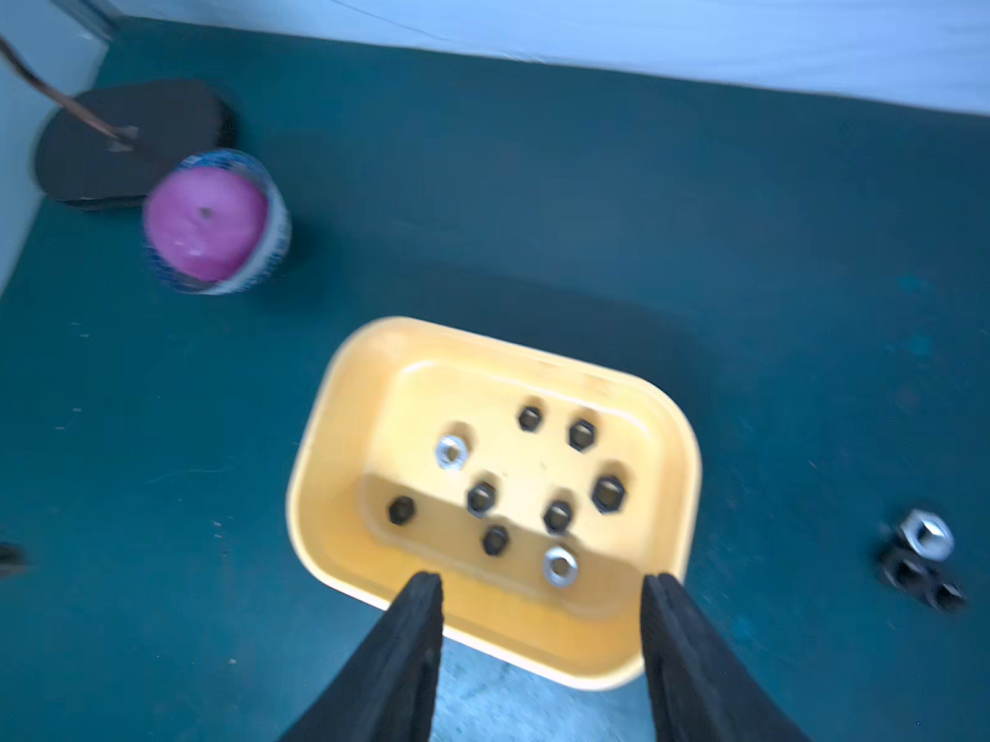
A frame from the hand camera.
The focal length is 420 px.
To keep the pink ball in view, which half of the photo should you cover, the left or right?
(A) right
(B) left
=> A
Tearing strips off a print of this image starting at its top, which of the small black nut at pixel column 608, row 496 or the pink ball is torn away first?
(A) the small black nut
(B) the pink ball
=> B
To shrink the gap between the pink ball and the silver nut at pixel column 925, row 534, which way in the picture should the pink ball be slid, left or right?
(A) right
(B) left
=> A
After a 180-degree roll of the camera about its lens axis, is the silver nut at pixel column 925, row 534 pictured to the left or right of the small black nut at pixel column 608, row 496?
(A) left
(B) right
=> A
